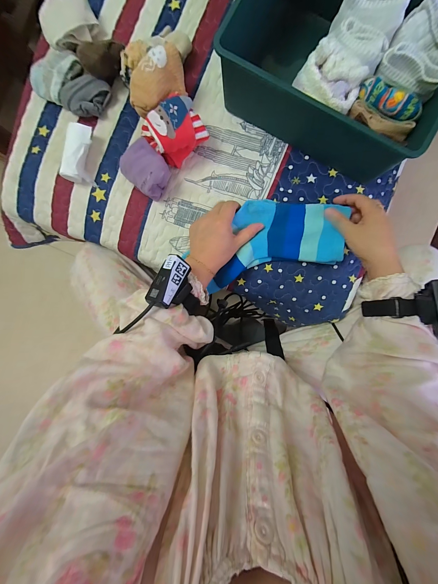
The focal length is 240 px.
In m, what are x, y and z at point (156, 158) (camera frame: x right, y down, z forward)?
(-0.097, -0.211, 0.374)

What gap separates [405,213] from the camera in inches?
31.52

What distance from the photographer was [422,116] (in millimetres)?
327

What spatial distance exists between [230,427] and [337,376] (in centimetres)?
19.2

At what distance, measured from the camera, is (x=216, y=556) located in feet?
0.545

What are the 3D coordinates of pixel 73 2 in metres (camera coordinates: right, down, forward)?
(-0.239, -0.478, 0.390)

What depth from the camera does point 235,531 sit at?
187 millimetres

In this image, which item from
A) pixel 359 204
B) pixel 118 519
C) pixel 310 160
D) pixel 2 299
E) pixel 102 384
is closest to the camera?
pixel 118 519

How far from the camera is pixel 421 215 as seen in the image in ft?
2.596

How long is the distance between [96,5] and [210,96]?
27.2cm

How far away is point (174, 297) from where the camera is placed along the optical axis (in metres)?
0.317

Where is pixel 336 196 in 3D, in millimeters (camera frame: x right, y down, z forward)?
(201, -163, 395)

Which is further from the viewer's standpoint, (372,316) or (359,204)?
(359,204)

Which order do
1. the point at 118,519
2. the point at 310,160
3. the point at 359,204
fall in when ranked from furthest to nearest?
the point at 310,160
the point at 359,204
the point at 118,519

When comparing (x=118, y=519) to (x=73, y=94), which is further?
(x=73, y=94)

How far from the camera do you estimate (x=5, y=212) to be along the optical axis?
0.482m

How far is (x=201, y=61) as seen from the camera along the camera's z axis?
0.410 meters

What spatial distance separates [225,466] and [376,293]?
27.5cm

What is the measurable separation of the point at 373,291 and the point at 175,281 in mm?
268

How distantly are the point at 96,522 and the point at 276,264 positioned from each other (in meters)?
0.371

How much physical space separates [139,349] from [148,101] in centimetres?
37.1

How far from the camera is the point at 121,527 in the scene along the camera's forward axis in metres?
0.153

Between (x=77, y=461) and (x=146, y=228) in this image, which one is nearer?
(x=77, y=461)
